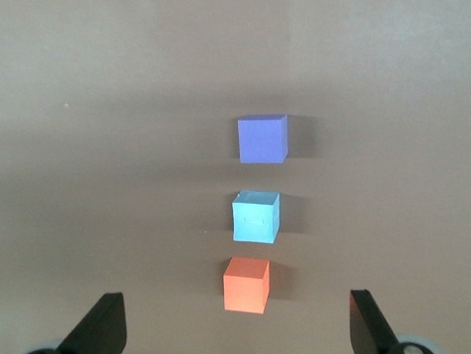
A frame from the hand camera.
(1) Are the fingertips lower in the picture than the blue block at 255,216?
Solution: Yes.
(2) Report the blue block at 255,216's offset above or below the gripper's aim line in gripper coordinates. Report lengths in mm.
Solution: Down 68 mm.
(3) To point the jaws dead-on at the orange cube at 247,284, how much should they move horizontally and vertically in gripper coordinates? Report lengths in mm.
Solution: Left 10 mm, then down 183 mm.
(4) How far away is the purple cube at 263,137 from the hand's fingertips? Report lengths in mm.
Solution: Approximately 369 mm.
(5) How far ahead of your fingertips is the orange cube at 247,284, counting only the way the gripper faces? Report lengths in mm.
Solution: Approximately 405 mm.
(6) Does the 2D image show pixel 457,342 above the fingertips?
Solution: No.
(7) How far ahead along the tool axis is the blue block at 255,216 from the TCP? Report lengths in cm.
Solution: Approximately 37.9 cm.
